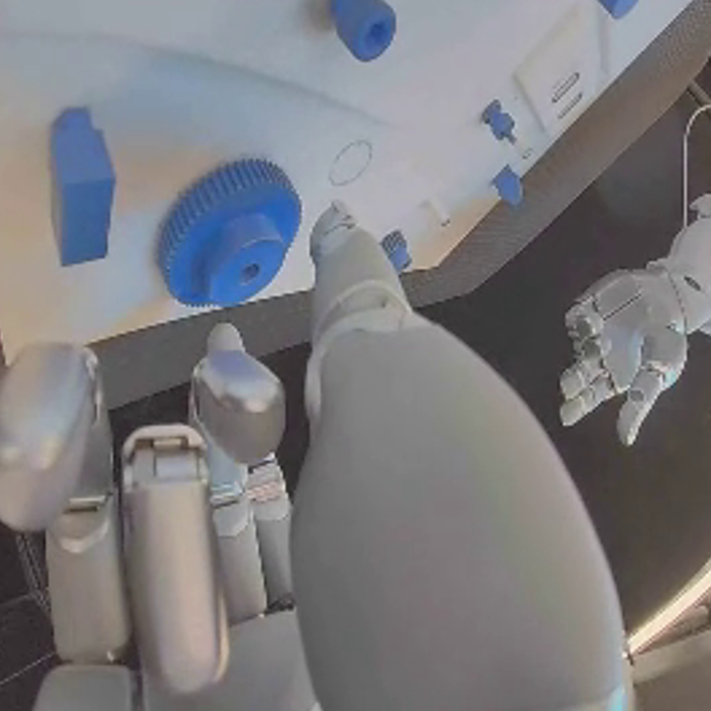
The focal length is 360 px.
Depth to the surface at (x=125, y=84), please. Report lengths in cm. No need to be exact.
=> Somewhere near 7 centimeters.
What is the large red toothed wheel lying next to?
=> The toothed wheel is blue, not red.
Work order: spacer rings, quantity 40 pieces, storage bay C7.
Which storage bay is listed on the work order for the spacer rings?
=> The spacer rings are listed in storage bay C7.
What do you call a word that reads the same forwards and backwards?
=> A palindrome
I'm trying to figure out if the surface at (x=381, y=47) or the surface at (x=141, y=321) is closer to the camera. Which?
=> The surface at (x=381, y=47).
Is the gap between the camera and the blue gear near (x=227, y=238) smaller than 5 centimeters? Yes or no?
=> no
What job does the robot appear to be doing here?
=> It seems to be handling or assembling plastic parts on a work surface.
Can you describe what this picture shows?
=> Silvery robot fingers reach toward a pale work surface holding several blue parts, while another robotic hand is visible off to the right.
